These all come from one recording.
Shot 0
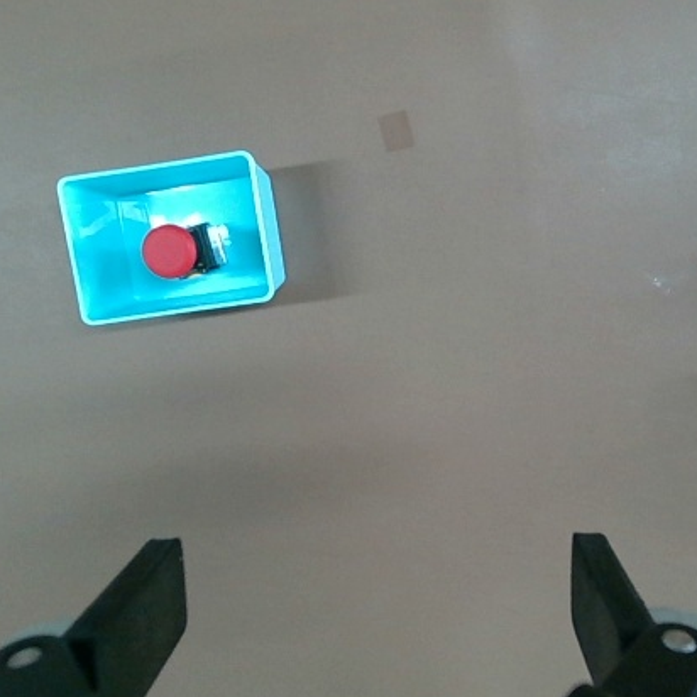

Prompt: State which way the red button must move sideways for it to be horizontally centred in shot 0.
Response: right

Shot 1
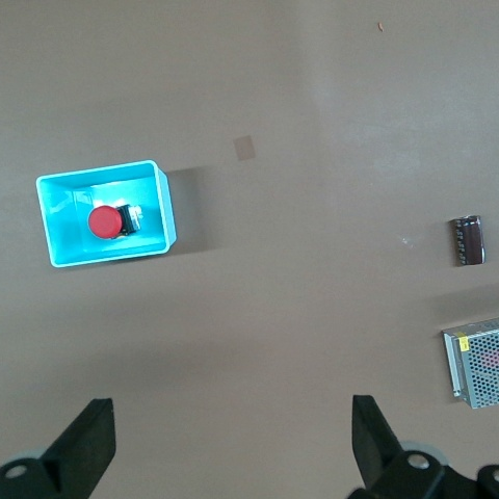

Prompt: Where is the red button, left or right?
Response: left

